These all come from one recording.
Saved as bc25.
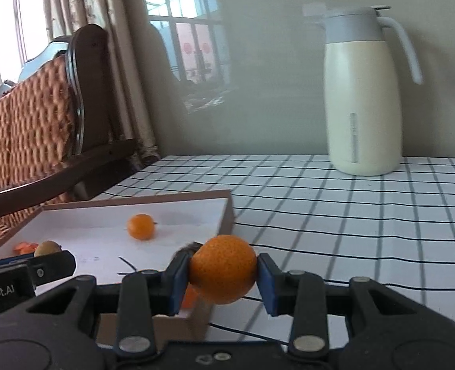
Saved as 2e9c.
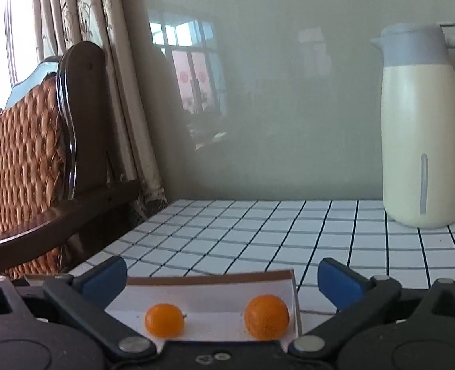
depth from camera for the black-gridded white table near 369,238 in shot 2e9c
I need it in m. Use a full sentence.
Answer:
Relative to the camera, the black-gridded white table near 369,238 in shot 2e9c sits at a depth of 0.356 m.
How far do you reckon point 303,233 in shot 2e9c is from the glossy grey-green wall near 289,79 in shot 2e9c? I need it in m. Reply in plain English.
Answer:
Straight-line distance, point 303,233 in shot 2e9c to the glossy grey-green wall near 289,79 in shot 2e9c: 0.272 m.
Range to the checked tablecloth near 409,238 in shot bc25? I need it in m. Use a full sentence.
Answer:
In camera coordinates, the checked tablecloth near 409,238 in shot bc25 has a depth of 0.282 m.
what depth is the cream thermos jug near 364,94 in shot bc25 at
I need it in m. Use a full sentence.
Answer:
The cream thermos jug near 364,94 in shot bc25 appears at a camera distance of 0.401 m.
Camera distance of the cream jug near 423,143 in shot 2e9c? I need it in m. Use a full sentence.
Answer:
From the lens, the cream jug near 423,143 in shot 2e9c is about 0.309 m away.
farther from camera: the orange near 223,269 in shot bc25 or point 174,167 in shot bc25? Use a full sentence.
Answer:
Measured from the camera, the farther of the orange near 223,269 in shot bc25 and point 174,167 in shot bc25 is point 174,167 in shot bc25.
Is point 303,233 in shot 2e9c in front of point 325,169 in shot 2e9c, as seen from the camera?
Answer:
Yes
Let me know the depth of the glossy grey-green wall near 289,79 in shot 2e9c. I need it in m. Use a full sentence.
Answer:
The z-distance from the camera to the glossy grey-green wall near 289,79 in shot 2e9c is 0.500 m.
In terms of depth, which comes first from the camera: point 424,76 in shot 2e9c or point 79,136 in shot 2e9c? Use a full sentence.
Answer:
Of point 424,76 in shot 2e9c and point 79,136 in shot 2e9c, the shallower in depth is point 424,76 in shot 2e9c.
